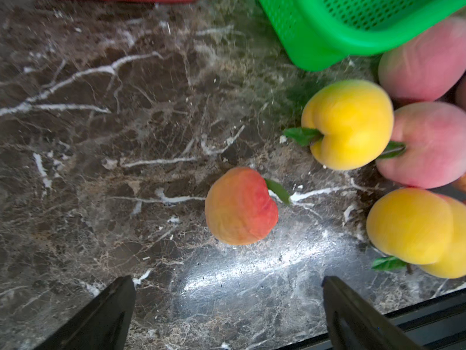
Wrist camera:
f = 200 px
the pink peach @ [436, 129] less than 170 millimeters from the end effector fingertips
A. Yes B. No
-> B
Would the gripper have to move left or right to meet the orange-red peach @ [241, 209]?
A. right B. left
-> A
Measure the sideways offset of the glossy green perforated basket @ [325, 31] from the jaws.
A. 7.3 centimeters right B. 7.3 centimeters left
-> A
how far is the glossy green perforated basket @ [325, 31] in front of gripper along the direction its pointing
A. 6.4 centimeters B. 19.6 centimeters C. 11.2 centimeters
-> C
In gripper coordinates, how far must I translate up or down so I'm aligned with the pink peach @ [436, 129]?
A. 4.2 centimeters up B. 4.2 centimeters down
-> A
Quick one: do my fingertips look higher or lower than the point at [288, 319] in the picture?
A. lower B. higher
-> B
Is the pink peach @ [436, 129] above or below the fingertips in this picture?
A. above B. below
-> A
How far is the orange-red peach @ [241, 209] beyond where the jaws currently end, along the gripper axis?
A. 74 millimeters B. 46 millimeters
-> A
